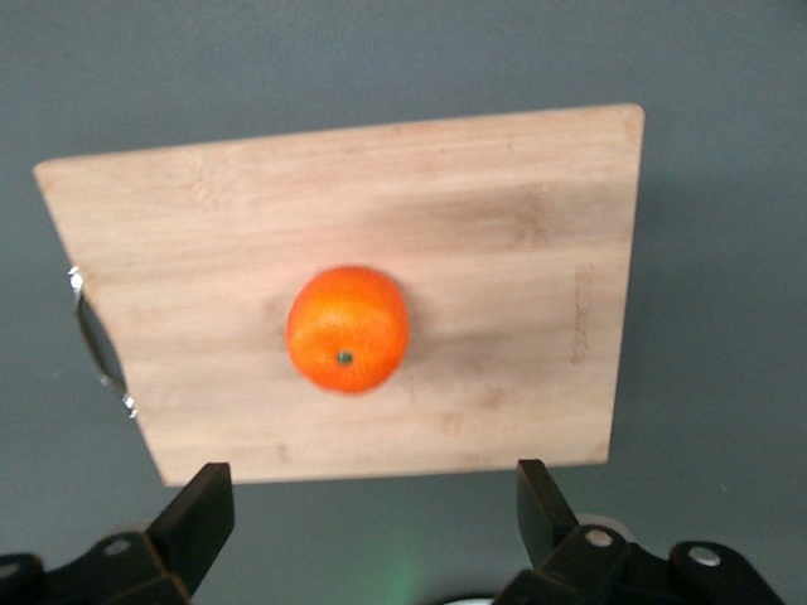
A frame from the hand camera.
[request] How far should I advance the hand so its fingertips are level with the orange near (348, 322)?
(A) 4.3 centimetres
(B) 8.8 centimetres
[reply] B
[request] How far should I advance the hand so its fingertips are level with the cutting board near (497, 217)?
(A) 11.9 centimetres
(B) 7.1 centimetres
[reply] A
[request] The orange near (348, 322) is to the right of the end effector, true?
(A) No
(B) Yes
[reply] A
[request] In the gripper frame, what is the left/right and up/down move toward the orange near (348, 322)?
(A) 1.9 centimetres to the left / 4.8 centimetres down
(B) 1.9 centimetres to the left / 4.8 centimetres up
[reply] B
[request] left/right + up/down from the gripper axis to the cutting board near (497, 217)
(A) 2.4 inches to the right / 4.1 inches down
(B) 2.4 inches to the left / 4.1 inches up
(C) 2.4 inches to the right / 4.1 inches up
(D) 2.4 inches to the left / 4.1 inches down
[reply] C
